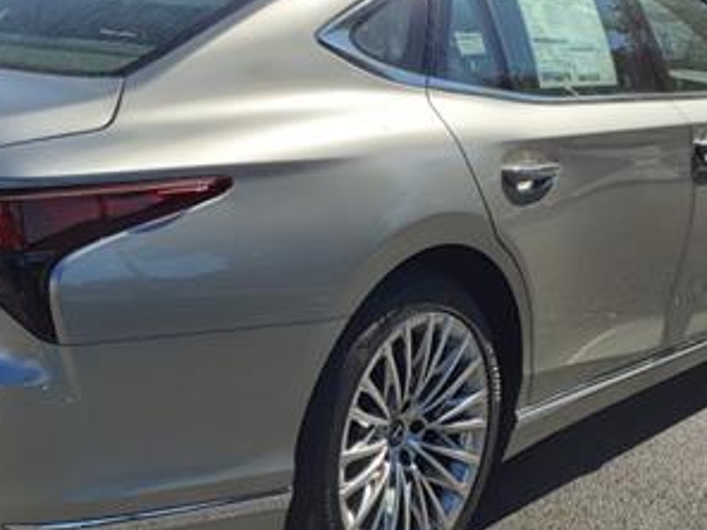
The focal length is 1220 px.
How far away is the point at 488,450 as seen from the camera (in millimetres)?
3194

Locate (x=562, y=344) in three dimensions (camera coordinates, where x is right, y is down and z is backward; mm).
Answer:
(549, 208, -3354)

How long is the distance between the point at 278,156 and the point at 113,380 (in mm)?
580

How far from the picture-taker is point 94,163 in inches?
87.8

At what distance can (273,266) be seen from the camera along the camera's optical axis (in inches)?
96.6

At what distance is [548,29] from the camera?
3483 millimetres

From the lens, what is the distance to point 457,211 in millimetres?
2864

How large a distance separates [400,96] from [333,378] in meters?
0.70

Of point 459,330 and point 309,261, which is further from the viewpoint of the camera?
point 459,330

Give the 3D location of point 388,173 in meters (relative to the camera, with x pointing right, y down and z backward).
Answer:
(0.07, -0.20, -2.70)

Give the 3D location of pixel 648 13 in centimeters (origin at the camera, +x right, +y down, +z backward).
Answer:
(92, -80, -392)

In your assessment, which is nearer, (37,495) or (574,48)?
(37,495)

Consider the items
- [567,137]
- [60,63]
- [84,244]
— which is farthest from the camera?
[567,137]

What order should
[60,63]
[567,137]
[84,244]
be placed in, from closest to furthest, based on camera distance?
1. [84,244]
2. [60,63]
3. [567,137]

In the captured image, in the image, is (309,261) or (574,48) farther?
(574,48)

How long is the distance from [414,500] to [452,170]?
802 millimetres

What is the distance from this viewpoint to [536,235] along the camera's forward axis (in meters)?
3.15

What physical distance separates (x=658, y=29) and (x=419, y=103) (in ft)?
4.40

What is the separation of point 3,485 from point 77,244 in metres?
0.46

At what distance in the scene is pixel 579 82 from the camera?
3.49 metres

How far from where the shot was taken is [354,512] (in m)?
2.83

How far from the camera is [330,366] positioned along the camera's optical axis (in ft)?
8.67

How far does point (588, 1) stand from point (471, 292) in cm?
113
